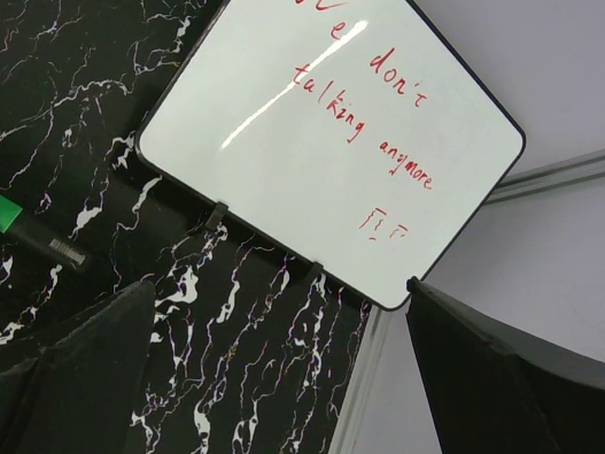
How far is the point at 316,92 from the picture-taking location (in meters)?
0.479

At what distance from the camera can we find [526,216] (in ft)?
2.098

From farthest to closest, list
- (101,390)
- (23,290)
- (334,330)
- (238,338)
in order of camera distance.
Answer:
(334,330), (238,338), (23,290), (101,390)

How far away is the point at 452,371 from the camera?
0.368ft

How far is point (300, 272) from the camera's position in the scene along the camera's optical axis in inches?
22.73

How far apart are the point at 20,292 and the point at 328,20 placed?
390 mm

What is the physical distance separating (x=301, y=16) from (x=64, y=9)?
0.245 m

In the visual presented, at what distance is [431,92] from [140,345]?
0.479m

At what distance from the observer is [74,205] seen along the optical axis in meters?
0.423

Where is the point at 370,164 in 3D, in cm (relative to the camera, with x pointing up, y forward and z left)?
(7.3, 53.4, -7.9)

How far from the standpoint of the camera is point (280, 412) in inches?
20.49

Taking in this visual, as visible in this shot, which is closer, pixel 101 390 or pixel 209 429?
pixel 101 390

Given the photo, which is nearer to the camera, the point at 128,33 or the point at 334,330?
the point at 128,33

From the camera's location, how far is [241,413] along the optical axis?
49.0 centimetres

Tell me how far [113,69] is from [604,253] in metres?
0.589

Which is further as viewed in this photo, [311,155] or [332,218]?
[332,218]

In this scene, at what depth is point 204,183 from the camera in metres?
0.469

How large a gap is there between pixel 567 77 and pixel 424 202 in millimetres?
210

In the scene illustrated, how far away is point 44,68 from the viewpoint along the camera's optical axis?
0.428 metres

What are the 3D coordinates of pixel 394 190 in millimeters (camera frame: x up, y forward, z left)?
(45, 559, -112)

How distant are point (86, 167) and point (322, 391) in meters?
0.379

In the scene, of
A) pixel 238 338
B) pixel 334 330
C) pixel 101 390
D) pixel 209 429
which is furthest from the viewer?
pixel 334 330

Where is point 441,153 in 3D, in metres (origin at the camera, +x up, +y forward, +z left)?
(0.090, 0.562, -0.171)
